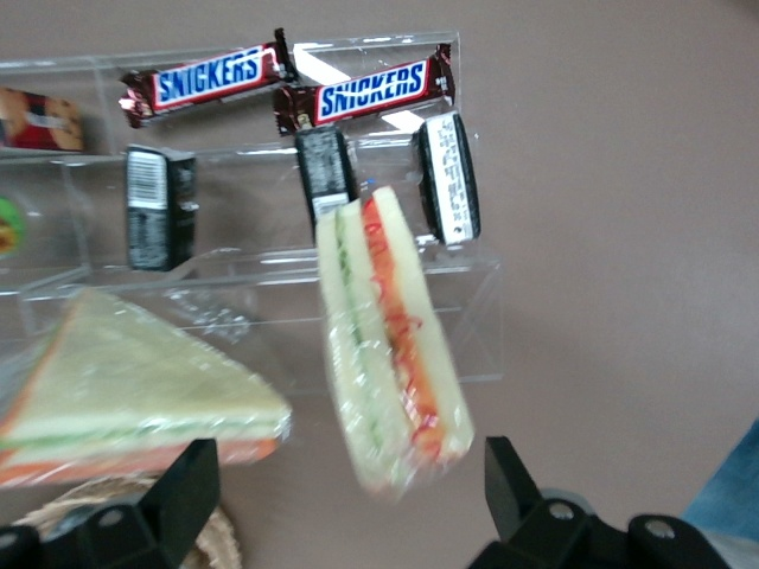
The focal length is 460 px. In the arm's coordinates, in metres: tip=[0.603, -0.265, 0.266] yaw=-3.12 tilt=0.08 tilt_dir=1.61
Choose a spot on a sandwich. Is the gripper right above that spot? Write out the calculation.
Sandwich: pixel (386, 344)
Going straight down, the gripper lands at: (362, 386)
Gap right in the picture ≈ 0.010 m
Gap up in the picture ≈ 0.014 m
Picture right, in the arm's axes = (cos(yaw), sin(yaw)) = (cos(-3.12), sin(-3.12)) = (-1.000, -0.022)
Picture up, in the arm's axes = (-sin(yaw), cos(yaw)) = (0.022, -1.000)
Move = gap right × picture right + gap up × picture up = 0.010 × (-1.000, -0.022) + 0.014 × (0.022, -1.000) = (-0.010, -0.014) m
Goal = tip + move = (0.603, -0.265) + (-0.010, -0.014) = (0.593, -0.279) m
Length of the move = √((-0.010)² + (-0.014)²) = 0.017 m
Lined up (within 0.02 m)? 0.017 < 0.02, so yes
